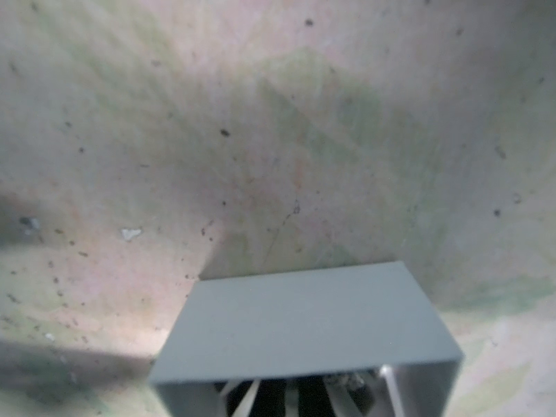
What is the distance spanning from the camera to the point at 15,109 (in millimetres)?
64

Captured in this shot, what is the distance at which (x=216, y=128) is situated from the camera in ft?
0.211

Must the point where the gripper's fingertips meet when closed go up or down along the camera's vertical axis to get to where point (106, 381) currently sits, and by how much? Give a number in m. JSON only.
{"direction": "down", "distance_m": 0.020}

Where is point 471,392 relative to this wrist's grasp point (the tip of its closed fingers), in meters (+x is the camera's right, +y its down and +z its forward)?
(0.088, 0.028, 0.012)

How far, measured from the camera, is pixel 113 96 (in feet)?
0.205

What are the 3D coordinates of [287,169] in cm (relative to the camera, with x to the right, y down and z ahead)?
(0.3, -1.0, 6.8)

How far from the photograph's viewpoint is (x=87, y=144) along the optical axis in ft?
0.220

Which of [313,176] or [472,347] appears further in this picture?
[472,347]

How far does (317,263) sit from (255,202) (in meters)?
0.029

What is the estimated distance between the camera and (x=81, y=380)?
4.25 inches

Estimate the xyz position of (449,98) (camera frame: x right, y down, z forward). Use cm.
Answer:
(4.4, -2.6, 6.0)

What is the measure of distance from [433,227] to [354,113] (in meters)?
0.043

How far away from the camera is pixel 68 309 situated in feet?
0.298

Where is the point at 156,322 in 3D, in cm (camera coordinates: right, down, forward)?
(-4.7, 4.2, 9.2)

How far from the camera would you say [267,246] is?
7.8 cm

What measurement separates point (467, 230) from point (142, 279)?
111 mm

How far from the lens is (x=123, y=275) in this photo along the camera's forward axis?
8.4cm

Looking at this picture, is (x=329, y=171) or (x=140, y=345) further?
(x=140, y=345)

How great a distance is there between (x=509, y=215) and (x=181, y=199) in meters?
0.102

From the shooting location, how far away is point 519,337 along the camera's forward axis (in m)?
0.091

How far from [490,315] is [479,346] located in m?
0.017

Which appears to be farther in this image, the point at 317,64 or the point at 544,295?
the point at 544,295

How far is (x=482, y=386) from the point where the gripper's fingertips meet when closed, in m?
0.095

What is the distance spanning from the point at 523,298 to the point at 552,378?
0.183 feet

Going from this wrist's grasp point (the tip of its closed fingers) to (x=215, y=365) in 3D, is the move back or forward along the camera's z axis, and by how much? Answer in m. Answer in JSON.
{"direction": "back", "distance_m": 0.039}
